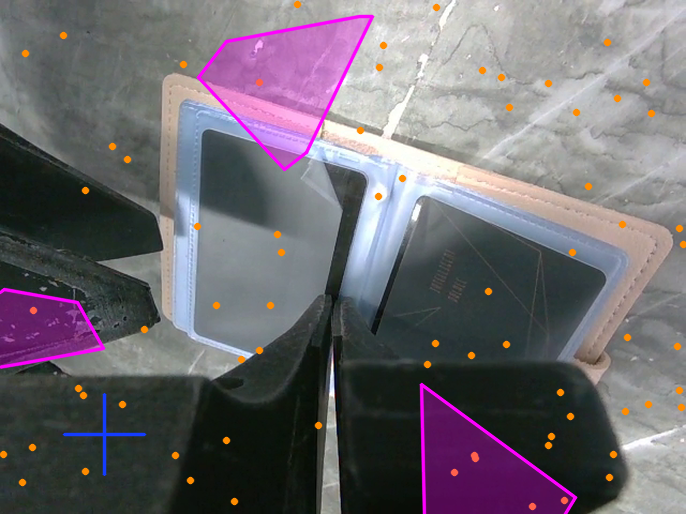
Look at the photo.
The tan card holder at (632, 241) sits 8.9cm from the gripper's fingertips.
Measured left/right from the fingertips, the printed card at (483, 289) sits 4.2cm to the right.
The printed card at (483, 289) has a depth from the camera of 12.2cm.
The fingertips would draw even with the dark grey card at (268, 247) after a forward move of 1.2cm.
